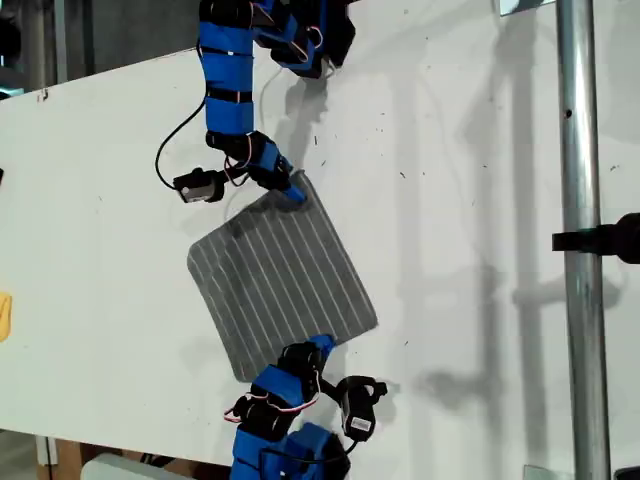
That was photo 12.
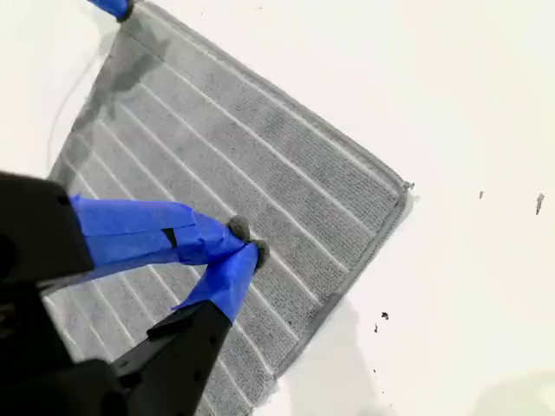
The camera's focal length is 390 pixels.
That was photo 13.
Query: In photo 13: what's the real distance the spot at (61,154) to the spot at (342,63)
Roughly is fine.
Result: Roughly 29 centimetres.
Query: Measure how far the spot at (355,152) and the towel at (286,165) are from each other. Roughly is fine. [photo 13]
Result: Roughly 5 centimetres.
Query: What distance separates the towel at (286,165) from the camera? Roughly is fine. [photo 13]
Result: Roughly 25 centimetres.
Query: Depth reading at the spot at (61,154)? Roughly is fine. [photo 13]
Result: Roughly 39 centimetres.
